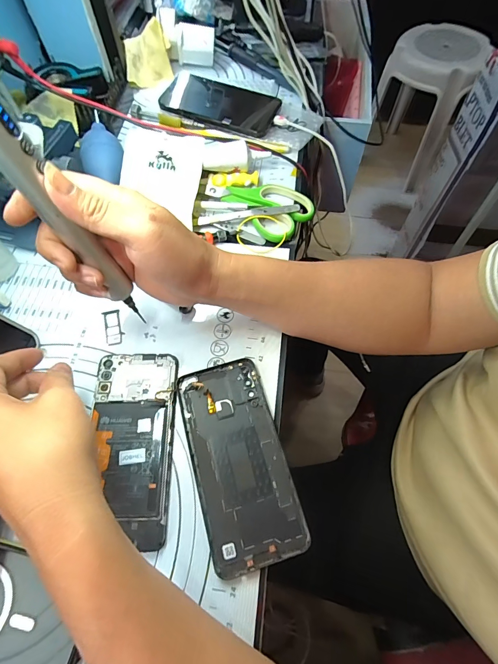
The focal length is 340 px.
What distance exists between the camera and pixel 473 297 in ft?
0.933

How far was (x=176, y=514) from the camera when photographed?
261 mm

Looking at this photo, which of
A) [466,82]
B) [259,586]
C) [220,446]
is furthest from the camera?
[466,82]

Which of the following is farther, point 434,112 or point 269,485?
point 434,112

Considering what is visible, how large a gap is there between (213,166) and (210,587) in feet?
1.324

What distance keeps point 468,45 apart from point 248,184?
50.75 inches

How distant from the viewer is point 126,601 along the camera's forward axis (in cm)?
16.5

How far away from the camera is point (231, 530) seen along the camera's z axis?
10.14 inches

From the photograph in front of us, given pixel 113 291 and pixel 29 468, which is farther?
pixel 113 291

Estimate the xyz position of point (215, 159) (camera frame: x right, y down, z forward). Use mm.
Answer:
(-39, -199, 395)

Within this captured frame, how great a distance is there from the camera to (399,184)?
1.463 meters

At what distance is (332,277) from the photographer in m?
0.300

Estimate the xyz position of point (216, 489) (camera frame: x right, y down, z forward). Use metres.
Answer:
(-0.026, 0.124, 0.269)

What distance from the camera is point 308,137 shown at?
44.6 cm

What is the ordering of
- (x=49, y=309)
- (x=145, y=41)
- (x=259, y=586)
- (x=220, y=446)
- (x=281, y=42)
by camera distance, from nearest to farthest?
(x=259, y=586)
(x=220, y=446)
(x=49, y=309)
(x=281, y=42)
(x=145, y=41)

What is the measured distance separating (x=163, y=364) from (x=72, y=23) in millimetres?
457

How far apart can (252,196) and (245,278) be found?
168 millimetres

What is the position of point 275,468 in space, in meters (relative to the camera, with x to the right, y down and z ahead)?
(0.021, 0.110, 0.276)

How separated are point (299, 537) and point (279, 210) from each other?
31.6 cm

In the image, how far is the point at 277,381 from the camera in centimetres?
30.9

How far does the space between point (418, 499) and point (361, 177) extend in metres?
1.410

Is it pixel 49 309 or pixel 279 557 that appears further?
pixel 49 309

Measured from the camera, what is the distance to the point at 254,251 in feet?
1.243
